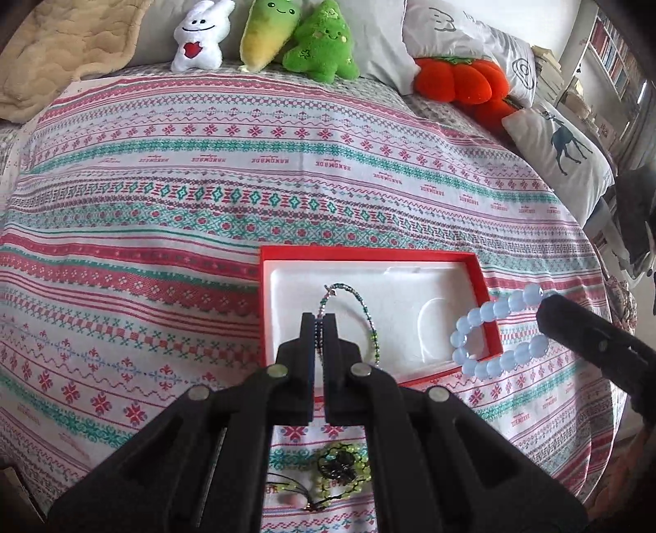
Distance of pixel <415, 406> from the lens?
The camera is 6.3 centimeters from pixel <415, 406>.
Distance of pixel <370, 320> from the lens?
The camera is 16.4 centimeters from pixel <370, 320>.
Distance of pixel <171, 129> from the lens?
The camera is 24.6 centimeters from pixel <171, 129>.
Distance of pixel <311, 182> from the lens?
The camera is 24.9 centimeters from pixel <311, 182>.
Distance of pixel <410, 309> from the lens?
The camera is 17.4 centimeters from pixel <410, 309>.
Distance of pixel <493, 175> from the lens?
The camera is 34.3 centimeters from pixel <493, 175>.
Estimate the distance between the camera and pixel <405, 149>.
Roughly 31.5 centimeters.
Calculate the distance from pixel <415, 406> to pixel <171, 129>.
It comes to 34.6 centimeters.
